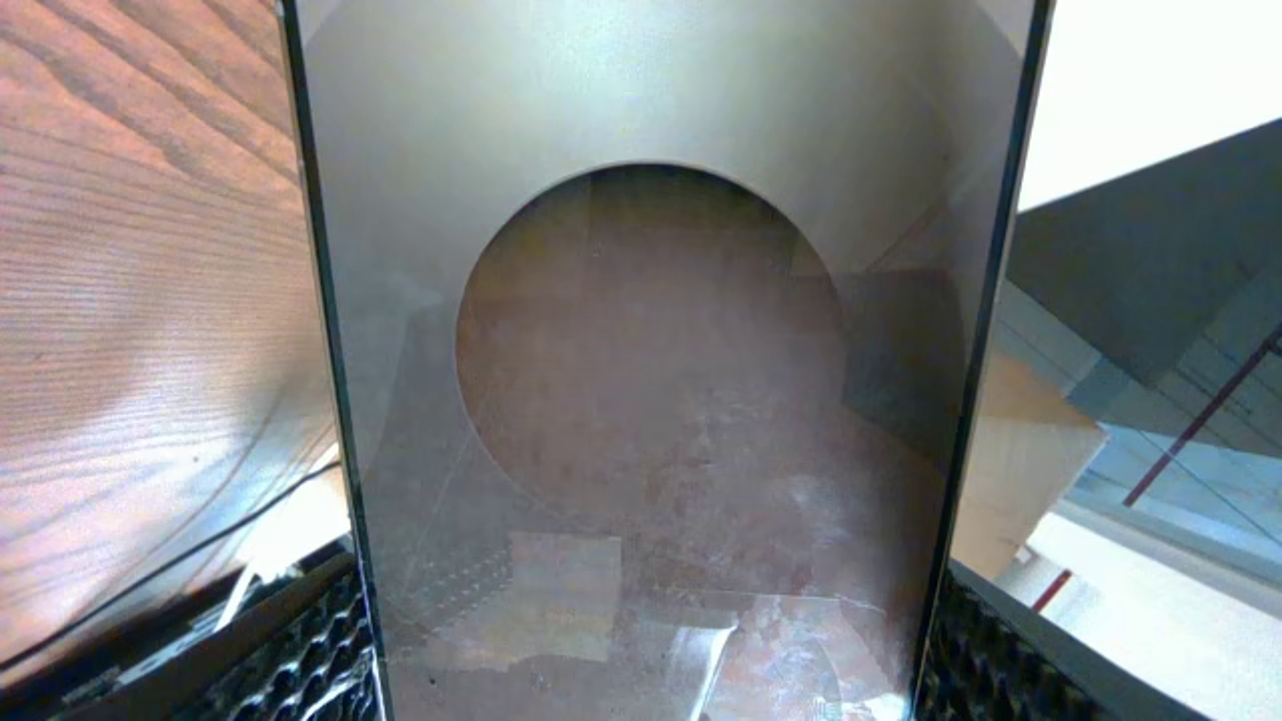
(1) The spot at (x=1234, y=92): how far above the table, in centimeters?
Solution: roughly 33.3 centimetres
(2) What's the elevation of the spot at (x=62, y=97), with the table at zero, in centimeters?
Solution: roughly 0.0 centimetres
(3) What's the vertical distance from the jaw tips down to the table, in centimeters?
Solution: roughly 20.4 centimetres
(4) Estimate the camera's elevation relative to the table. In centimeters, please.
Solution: roughly 18.4 centimetres
